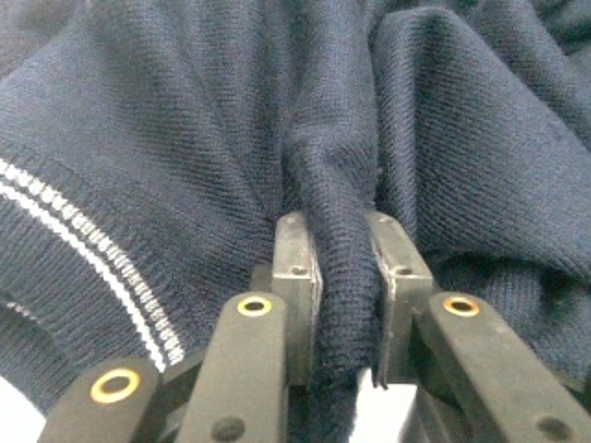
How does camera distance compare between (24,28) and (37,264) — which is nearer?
(37,264)

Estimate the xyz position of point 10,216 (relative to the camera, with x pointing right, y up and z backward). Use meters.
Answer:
(-0.059, 0.001, -0.082)

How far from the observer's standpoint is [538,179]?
12.8 cm

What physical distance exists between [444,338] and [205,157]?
7.2cm

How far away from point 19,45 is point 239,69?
0.278 ft

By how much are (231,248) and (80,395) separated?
0.055m

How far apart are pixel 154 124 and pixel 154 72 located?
14 mm

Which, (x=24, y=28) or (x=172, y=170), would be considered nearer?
(x=172, y=170)

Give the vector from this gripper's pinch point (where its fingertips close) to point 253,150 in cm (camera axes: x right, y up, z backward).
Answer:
(-2.2, 2.9, -0.5)

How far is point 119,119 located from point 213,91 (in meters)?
0.029

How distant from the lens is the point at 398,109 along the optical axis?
0.122m

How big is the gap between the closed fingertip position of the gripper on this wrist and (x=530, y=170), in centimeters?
7.0

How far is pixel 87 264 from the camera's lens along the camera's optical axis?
8.7 centimetres

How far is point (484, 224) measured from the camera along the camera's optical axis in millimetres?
106

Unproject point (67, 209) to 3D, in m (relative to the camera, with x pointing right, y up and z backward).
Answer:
(-0.049, 0.003, -0.085)

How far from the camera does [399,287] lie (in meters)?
0.078

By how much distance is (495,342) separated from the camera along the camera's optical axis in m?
0.064

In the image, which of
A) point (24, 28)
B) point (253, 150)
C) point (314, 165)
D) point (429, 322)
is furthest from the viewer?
point (24, 28)

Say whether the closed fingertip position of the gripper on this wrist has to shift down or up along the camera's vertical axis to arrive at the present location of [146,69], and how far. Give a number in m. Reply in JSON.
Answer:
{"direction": "up", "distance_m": 0.048}

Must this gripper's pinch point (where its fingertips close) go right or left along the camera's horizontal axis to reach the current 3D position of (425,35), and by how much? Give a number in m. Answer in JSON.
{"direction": "right", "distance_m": 0.033}

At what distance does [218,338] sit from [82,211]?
4.6 centimetres

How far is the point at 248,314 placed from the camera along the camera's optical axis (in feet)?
0.232

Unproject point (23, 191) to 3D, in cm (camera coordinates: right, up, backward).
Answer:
(-5.7, 0.6, -8.3)

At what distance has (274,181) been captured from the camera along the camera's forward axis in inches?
4.62

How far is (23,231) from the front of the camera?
8.3 cm

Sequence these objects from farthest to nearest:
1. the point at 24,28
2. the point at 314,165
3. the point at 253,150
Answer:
the point at 24,28 → the point at 253,150 → the point at 314,165

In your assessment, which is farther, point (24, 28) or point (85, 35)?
point (24, 28)
